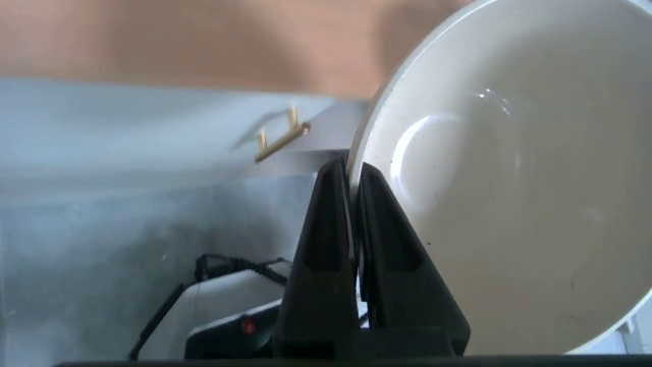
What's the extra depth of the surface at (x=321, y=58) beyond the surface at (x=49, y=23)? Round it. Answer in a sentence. The range offset of the surface at (x=321, y=58) beyond the surface at (x=49, y=23) is 0.09 meters.
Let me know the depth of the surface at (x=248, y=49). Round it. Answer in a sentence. The distance between the camera and the surface at (x=248, y=49) comes out to 0.22 meters.
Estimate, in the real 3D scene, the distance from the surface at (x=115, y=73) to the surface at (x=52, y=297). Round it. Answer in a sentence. Going straight from the surface at (x=115, y=73) to the surface at (x=52, y=297) covers 0.82 meters.
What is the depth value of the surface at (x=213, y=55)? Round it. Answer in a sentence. The surface at (x=213, y=55) has a depth from the camera of 0.21 meters.
